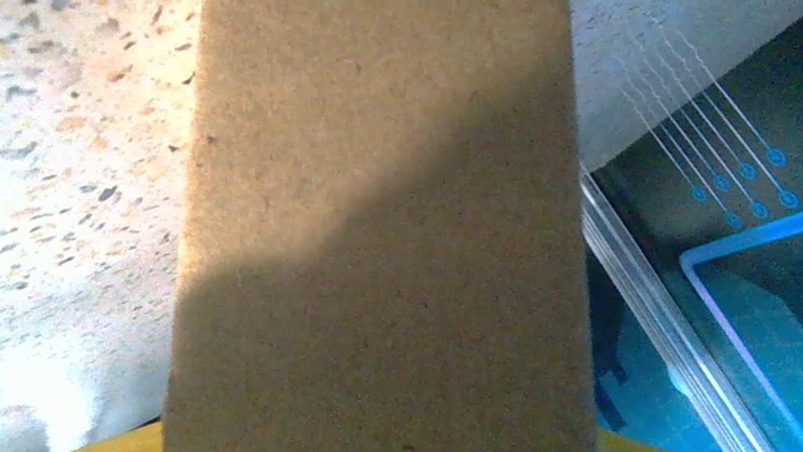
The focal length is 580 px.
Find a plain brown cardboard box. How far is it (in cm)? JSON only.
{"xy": [380, 414], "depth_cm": 5.5}
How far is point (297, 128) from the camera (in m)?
0.060
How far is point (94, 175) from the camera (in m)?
0.103
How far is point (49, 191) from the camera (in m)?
0.100
